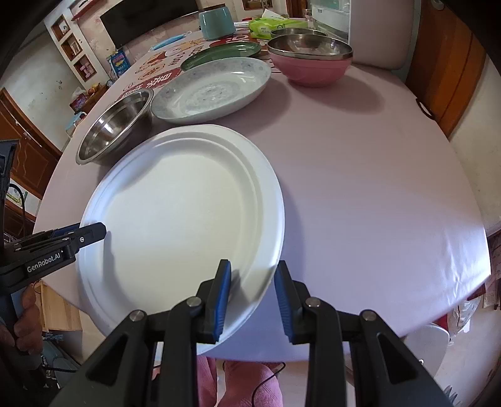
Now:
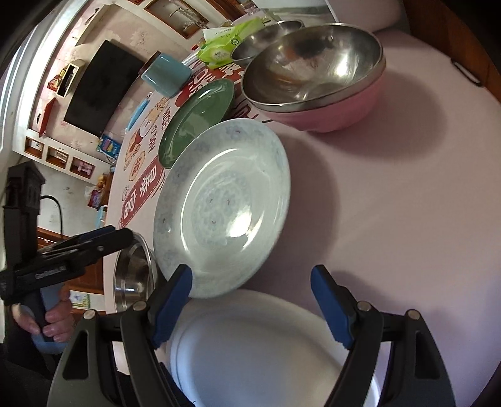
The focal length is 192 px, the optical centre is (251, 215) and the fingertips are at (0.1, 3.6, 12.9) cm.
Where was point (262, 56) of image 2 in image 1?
[288, 36]
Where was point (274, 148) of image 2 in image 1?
[265, 75]
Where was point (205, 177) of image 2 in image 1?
[212, 80]
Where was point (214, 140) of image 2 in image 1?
[230, 65]
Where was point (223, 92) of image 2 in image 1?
[251, 49]
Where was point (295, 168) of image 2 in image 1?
[271, 91]
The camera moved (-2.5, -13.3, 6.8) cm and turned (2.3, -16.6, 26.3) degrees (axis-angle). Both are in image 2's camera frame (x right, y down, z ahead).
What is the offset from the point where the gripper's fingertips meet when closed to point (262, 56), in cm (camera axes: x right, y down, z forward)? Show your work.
In image 1: (288, 36)
Lens distortion: too large to triangulate
Depth by eye ≈ 13.4 cm
Right of the camera ≈ 1.1 cm
Down from the camera ≈ -15.0 cm
From the fingertips = (right, down, depth) - fingertips = (1.1, -15.0, 13.4) - (0.1, 3.6, 12.9) = (1.0, -18.6, 0.5) cm
Would closing now pinch that exact spot? no
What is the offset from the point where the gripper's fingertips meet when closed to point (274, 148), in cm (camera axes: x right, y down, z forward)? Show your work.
In image 1: (265, 75)
Lens distortion: too large to triangulate
Depth by eye ≈ 14.7 cm
Right of the camera ≈ 1.9 cm
Down from the camera ≈ -5.5 cm
From the fingertips = (right, down, depth) - fingertips = (1.9, -5.5, 14.7) - (0.1, 3.6, 12.9) = (1.8, -9.1, 1.8) cm
Would closing now pinch that exact spot? no
